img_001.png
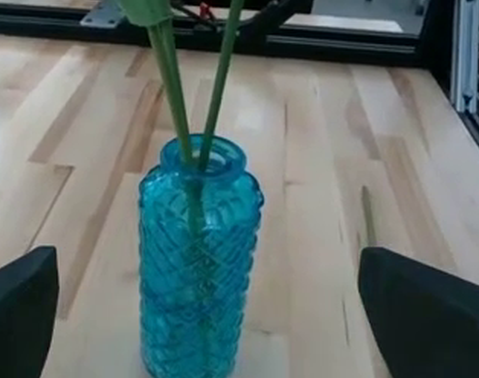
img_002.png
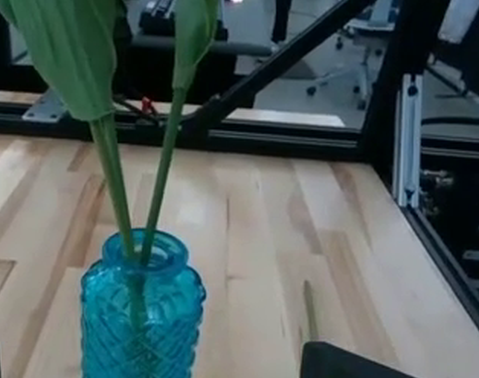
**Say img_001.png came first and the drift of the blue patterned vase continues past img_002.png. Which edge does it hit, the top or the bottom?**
the bottom

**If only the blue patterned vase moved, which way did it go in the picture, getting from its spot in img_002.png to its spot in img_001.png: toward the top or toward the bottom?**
toward the top

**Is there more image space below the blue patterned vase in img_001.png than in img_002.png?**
yes

